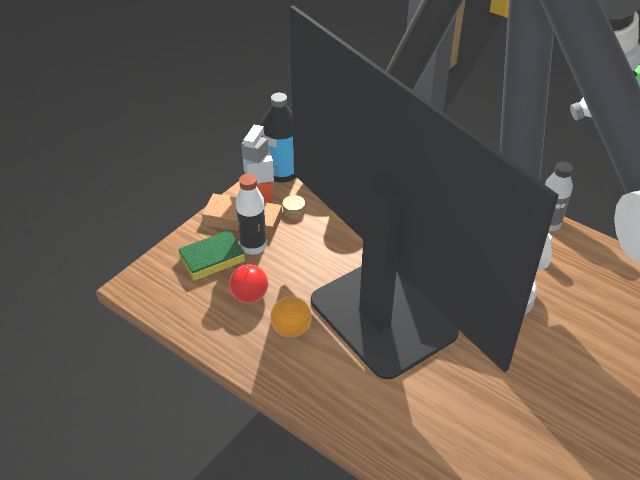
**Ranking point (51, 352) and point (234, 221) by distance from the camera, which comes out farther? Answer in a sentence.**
Of point (51, 352) and point (234, 221), the one farther from the camera is point (51, 352).

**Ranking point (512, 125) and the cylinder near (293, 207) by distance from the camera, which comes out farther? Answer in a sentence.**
Of point (512, 125) and the cylinder near (293, 207), the one farther from the camera is the cylinder near (293, 207).

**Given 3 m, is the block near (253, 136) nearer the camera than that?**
Yes

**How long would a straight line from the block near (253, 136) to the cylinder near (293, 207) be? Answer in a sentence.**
The direct distance between the block near (253, 136) and the cylinder near (293, 207) works out to 0.16 m.

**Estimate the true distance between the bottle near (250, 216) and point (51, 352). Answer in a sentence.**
The distance from the bottle near (250, 216) to point (51, 352) is 1.08 m.

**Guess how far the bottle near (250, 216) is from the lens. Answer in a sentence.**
The bottle near (250, 216) sits 1.36 m from the camera.

